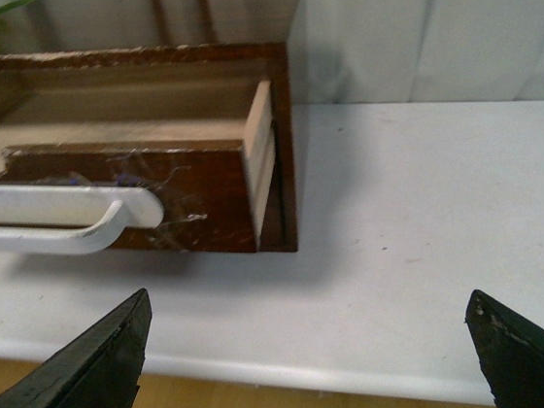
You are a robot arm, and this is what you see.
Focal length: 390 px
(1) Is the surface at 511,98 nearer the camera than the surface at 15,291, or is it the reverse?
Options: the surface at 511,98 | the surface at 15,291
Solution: the surface at 15,291
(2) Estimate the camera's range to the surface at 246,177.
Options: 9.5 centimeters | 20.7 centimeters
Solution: 20.7 centimeters
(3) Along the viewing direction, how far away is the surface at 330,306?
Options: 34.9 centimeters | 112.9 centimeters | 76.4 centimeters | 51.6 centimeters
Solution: 34.9 centimeters
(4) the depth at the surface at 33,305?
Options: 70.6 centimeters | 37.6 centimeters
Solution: 37.6 centimeters
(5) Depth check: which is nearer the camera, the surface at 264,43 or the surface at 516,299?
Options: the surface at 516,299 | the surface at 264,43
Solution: the surface at 264,43
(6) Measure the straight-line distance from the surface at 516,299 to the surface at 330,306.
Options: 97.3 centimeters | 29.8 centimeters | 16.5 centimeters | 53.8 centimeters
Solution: 16.5 centimeters
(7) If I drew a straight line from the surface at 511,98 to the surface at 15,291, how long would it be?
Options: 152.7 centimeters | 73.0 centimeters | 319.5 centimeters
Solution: 73.0 centimeters
